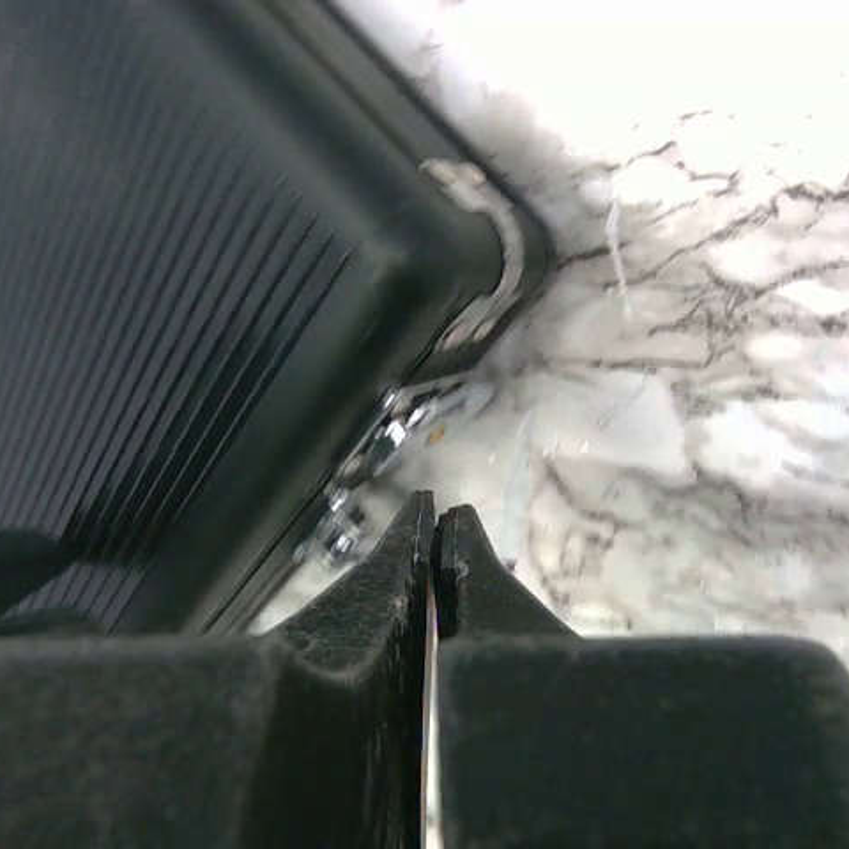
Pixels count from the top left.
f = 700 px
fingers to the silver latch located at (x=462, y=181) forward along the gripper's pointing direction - 4.5 cm
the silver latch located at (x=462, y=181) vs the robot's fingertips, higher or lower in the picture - higher
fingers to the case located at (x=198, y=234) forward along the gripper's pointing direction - 4.0 cm
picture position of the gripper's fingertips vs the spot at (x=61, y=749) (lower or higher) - higher
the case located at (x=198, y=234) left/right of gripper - left
